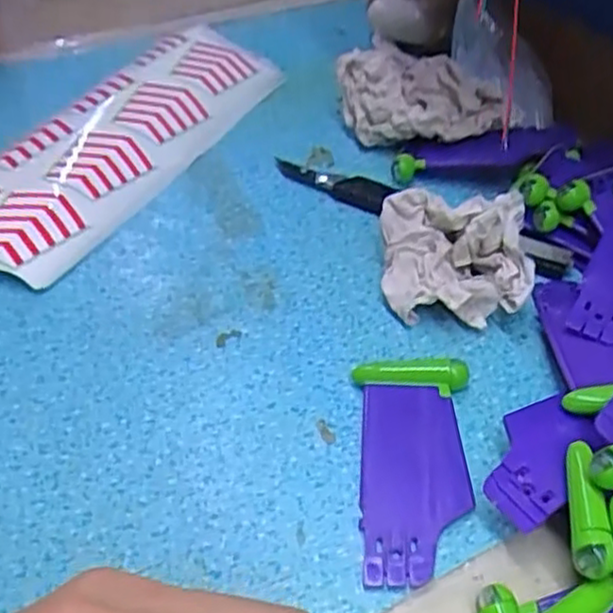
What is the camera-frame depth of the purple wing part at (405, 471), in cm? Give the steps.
Opposite edges: (409, 360), (422, 586)
Real span parallel to the image plane ≈ 8.1 cm
Apparent span = √((422 − 409)² + (586 − 360)²) = 226 px
Focal length ≈ 730 px
Distance = focal length × real span ÷ apparent span = 730 × 8.1 ÷ 226 = 26.2 cm
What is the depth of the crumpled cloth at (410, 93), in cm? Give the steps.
Opposite edges: (340, 107), (503, 95)
Real span parallel to the image plane ≈ 8.7 cm
Apparent span = √((503 − 340)² + (107 − 95)²) = 163 px
Distance = focal length × real span ÷ apparent span = 730 × 8.7 ÷ 163 = 39.0 cm
